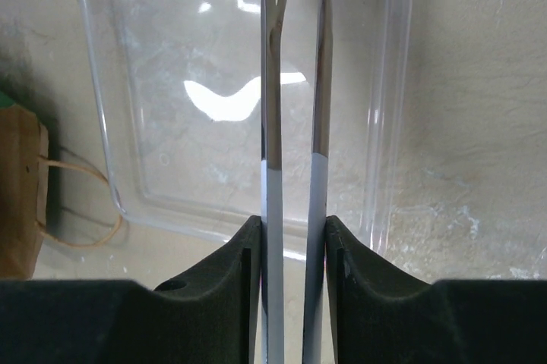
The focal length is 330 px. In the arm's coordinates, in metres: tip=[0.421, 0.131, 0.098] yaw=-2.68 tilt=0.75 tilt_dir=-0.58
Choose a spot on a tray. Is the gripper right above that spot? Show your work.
Tray: at (175, 174)
Going straight down, the gripper lands at: (348, 181)
Gap right in the picture ≈ -0.153 m
Gap up in the picture ≈ -0.010 m, after correcting for the viewing angle (in raw pixels, the point is above the landing spot)
Picture right, in the arm's axes = (cos(yaw), sin(yaw)) = (cos(-2.68), sin(-2.68)) = (-0.895, -0.445)
Picture up, in the arm's axes = (-sin(yaw), cos(yaw)) = (0.445, -0.895)
Move = gap right × picture right + gap up × picture up = -0.153 × (-0.895, -0.445) + (-0.010) × (0.445, -0.895) = (0.132, 0.077) m
New position = tip + move = (0.421, 0.131) + (0.132, 0.077) = (0.553, 0.208) m
Distance to move = √(0.132² + 0.077²) = 0.153 m
Lined up (within 0.02 m)? 0.153 ≥ 0.02, so no
